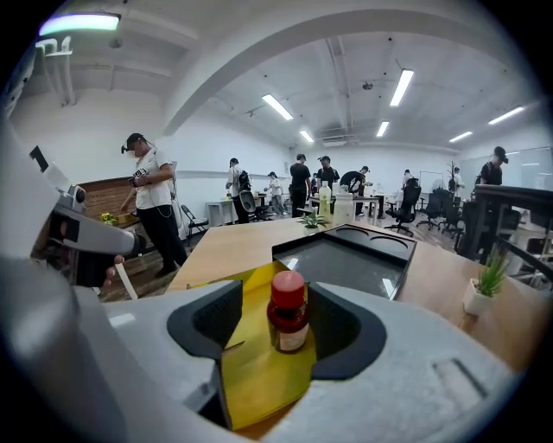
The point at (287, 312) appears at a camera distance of 4 in.
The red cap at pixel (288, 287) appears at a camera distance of 4 in.
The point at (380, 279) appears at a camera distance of 6 in.
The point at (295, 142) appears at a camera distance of 224 in.
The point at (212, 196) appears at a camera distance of 123 in.
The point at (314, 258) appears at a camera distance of 9 in.
